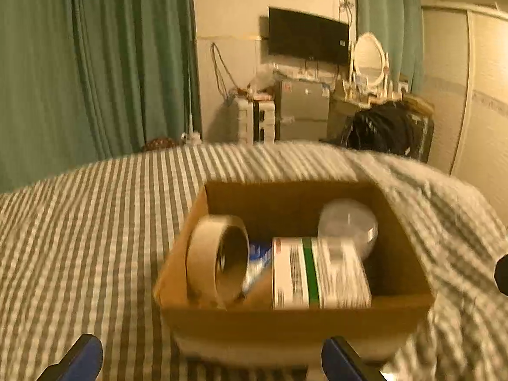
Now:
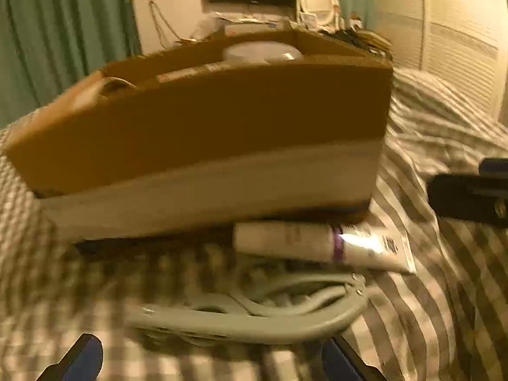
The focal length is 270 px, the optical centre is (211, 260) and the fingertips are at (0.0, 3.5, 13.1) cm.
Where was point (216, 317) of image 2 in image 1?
out of view
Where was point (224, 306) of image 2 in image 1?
out of view
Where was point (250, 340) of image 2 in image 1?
out of view
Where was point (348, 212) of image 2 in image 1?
[380, 362]
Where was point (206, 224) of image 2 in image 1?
[289, 367]
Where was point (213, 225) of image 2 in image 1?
[294, 368]
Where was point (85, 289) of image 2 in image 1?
out of view
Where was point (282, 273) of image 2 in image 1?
out of view
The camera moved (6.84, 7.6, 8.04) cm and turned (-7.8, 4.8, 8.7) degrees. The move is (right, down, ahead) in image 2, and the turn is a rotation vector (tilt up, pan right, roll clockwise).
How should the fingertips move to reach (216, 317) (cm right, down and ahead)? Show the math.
In image 1: out of view, so can't triangulate
Estimated depth ≈ 12.2 cm
Right of the camera = (x − centre x) × depth ÷ focal length = (216 − 211) × 12.2 ÷ 270 = 0.2 cm
Down from the camera = (y − centre y) × depth ÷ focal length = (317 − 260) × 12.2 ÷ 270 = 2.6 cm
From the fingertips = (right, down, depth) − fingertips = (0.2, 2.6, 12.2) − (0.0, 3.5, 13.1) = (0.2, -0.9, -0.9) cm
Would closing now pinch that exact spot? maybe
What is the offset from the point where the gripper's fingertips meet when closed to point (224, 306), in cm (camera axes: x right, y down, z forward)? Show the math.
In image 1: out of view, so can't triangulate
Estimated depth ≈ 13.2 cm
Right of the camera = (x − centre x) × depth ÷ focal length = (224 − 211) × 13.2 ÷ 270 = 0.6 cm
Down from the camera = (y − centre y) × depth ÷ focal length = (306 − 260) × 13.2 ÷ 270 = 2.2 cm
From the fingertips = (right, down, depth) − fingertips = (0.6, 2.2, 13.2) − (0.0, 3.5, 13.1) = (0.6, -1.3, 0.1) cm
Would closing now pinch that exact spot? maybe
